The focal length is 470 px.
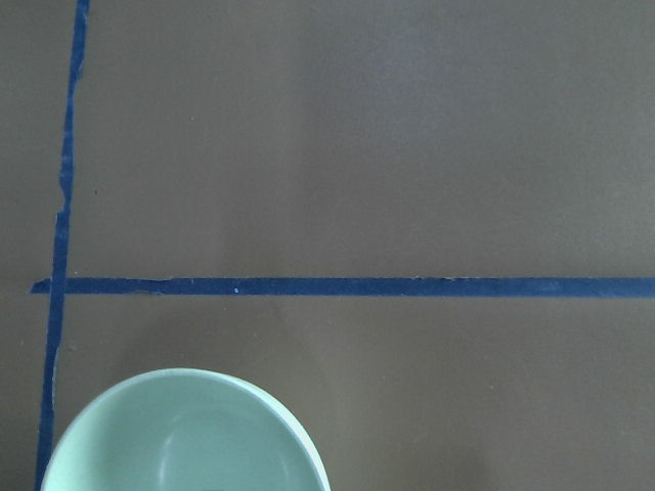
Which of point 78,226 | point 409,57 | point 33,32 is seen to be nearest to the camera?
point 409,57

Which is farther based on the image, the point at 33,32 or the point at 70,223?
the point at 33,32

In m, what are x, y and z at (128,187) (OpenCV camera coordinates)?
(-0.122, -0.034, 0.287)

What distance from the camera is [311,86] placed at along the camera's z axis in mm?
276

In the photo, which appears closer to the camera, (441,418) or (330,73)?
(441,418)

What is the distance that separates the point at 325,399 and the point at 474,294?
0.097 m

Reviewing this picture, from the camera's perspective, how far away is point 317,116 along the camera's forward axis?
0.898 feet

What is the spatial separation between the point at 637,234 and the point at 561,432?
4.22 inches

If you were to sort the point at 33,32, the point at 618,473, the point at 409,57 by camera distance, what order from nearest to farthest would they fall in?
the point at 618,473, the point at 409,57, the point at 33,32

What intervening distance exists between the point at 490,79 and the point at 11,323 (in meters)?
0.318

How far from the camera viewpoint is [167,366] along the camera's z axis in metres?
0.271

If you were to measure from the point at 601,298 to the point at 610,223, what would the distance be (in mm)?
39

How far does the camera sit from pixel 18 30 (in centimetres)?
31.3

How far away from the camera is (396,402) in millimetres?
249

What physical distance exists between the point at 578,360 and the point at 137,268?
247mm

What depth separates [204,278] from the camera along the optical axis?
0.897 feet

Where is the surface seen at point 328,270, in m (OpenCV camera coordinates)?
(0.000, 0.015, 0.263)

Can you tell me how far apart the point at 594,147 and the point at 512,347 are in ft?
0.372

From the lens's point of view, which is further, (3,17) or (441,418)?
(3,17)

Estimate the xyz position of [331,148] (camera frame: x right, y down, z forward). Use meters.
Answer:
(0.001, -0.054, 0.270)

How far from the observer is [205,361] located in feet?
0.879

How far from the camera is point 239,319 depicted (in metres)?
0.267

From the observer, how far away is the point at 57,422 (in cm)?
27.8
